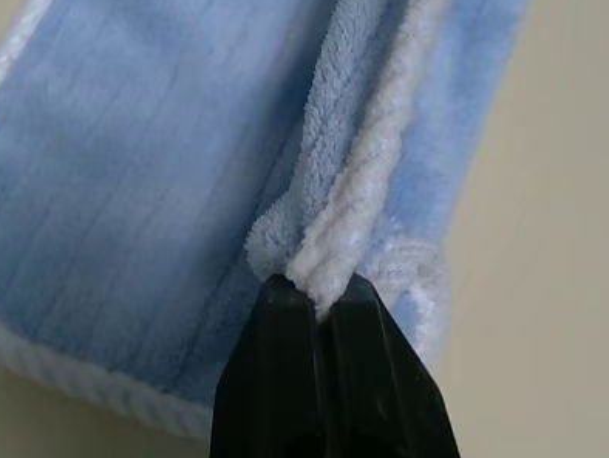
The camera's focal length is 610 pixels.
Question: From the camera, how far is the point at x=608, y=336?
Answer: 191 mm

Question: What's the distance to the point at x=42, y=324 from the camera position?
Answer: 162 mm

Question: Can you tell how far the point at x=517, y=268 is from the camera?
Answer: 192 mm

Question: Estimate depth: the point at x=282, y=163.
Answer: 179 mm

